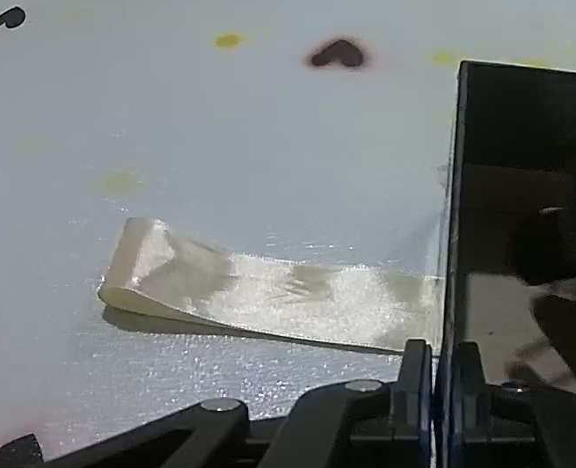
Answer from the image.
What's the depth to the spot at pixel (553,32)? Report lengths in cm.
32.5 centimeters.

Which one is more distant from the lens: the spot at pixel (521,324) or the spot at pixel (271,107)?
The spot at pixel (271,107).

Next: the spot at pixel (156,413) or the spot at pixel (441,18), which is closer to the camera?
The spot at pixel (156,413).

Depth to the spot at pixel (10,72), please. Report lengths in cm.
33.7 centimeters.

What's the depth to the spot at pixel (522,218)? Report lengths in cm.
22.8 centimeters.

